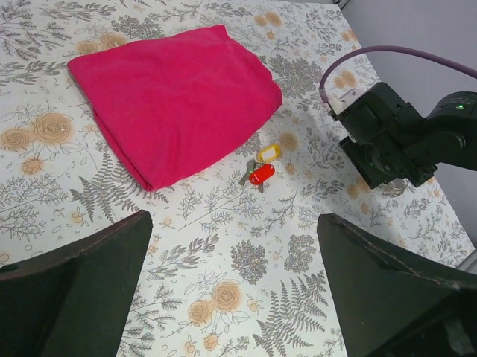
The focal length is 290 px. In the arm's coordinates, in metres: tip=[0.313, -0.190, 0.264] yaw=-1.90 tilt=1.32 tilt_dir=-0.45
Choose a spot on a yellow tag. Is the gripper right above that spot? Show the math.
Yellow tag: pixel (270, 152)
Going straight down, the gripper lands at: (148, 271)
Offset right in the picture ≈ 0.174 m
Offset up in the picture ≈ 0.201 m
Picture right, in the arm's axes = (cos(yaw), sin(yaw)) = (cos(-1.90), sin(-1.90)) = (-0.323, -0.946)
Picture up, in the arm's axes = (-sin(yaw), cos(yaw)) = (0.946, -0.323)
Move = offset right · picture right + offset up · picture up = 0.174 · (-0.323, -0.946) + 0.201 · (0.946, -0.323) = (0.134, -0.230) m
Goal = tip + move = (0.313, -0.190) + (0.134, -0.230) = (0.447, -0.420) m
Length of the move = √(0.134² + (-0.230)²) = 0.266 m
Lined up (within 0.02 m)? 0.266 ≥ 0.02, so no
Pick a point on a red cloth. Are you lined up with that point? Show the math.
Red cloth: pixel (179, 100)
Going straight down, the gripper lands at: (148, 271)
Offset right in the picture ≈ 0.011 m
Offset up in the picture ≈ 0.247 m
Picture right, in the arm's axes = (cos(yaw), sin(yaw)) = (cos(-1.90), sin(-1.90)) = (-0.323, -0.946)
Picture up, in the arm's axes = (-sin(yaw), cos(yaw)) = (0.946, -0.323)
Move = offset right · picture right + offset up · picture up = 0.011 · (-0.323, -0.946) + 0.247 · (0.946, -0.323) = (0.230, -0.090) m
Goal = tip + move = (0.313, -0.190) + (0.230, -0.090) = (0.543, -0.280) m
Length of the move = √(0.230² + (-0.090)²) = 0.247 m
Lined up (within 0.02 m)? 0.247 ≥ 0.02, so no
